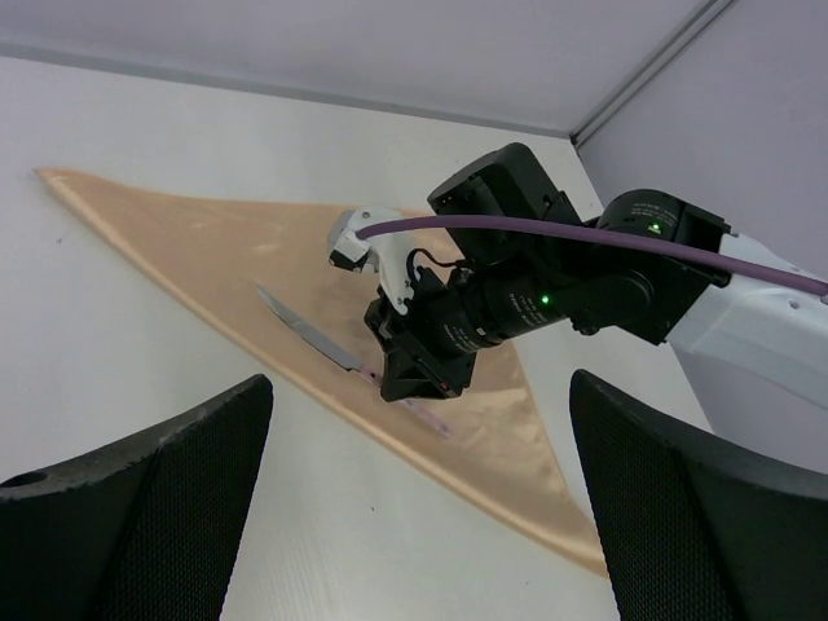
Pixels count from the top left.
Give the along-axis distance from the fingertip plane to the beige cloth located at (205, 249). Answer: Roughly 0.277 m.
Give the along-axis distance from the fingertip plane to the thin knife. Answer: Roughly 0.231 m.
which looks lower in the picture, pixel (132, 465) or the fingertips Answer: Pixel (132, 465) is lower in the picture.
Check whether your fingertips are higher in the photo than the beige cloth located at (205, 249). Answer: No.
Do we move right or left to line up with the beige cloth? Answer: Confirmed: left.
